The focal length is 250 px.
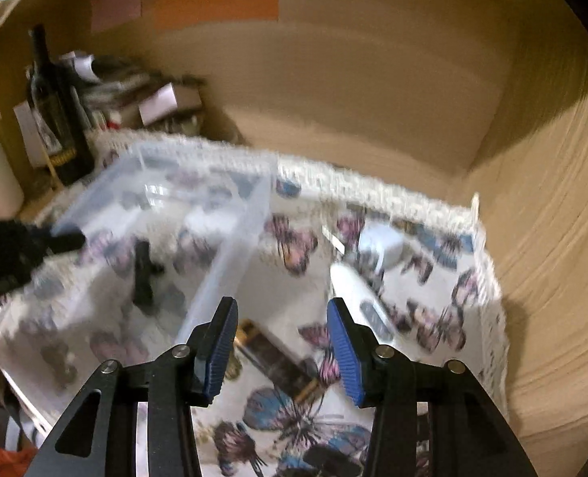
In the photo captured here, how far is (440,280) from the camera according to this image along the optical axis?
0.239 meters

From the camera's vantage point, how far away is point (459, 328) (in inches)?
7.95

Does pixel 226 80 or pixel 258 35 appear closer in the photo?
pixel 258 35

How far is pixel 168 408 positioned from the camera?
0.153 ft

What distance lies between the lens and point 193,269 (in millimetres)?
216

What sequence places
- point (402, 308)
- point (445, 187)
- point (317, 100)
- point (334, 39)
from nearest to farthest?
1. point (402, 308)
2. point (334, 39)
3. point (317, 100)
4. point (445, 187)

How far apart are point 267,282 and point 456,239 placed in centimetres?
23.9

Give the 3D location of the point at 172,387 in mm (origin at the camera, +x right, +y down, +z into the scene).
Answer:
(-34, 42, 55)

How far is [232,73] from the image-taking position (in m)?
0.301

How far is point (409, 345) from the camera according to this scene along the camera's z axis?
19.0 centimetres

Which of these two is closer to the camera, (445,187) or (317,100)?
(317,100)

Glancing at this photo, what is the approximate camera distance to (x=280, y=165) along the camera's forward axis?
1.002 ft

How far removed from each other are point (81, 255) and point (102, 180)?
9.2cm

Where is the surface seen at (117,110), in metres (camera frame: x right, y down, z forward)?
(-0.254, -0.191, 0.259)

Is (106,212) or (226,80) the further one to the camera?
(226,80)

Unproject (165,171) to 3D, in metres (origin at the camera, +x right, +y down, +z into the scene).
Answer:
(-0.172, -0.092, 0.295)

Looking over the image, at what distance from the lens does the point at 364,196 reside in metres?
0.299

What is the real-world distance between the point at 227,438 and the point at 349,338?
0.129m

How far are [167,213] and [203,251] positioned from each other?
2.89 inches

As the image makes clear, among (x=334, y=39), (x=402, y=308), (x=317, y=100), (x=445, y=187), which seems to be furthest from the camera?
(x=445, y=187)

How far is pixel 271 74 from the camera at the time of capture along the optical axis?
11.60 inches

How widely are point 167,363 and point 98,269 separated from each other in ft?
0.680

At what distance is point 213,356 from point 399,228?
264mm
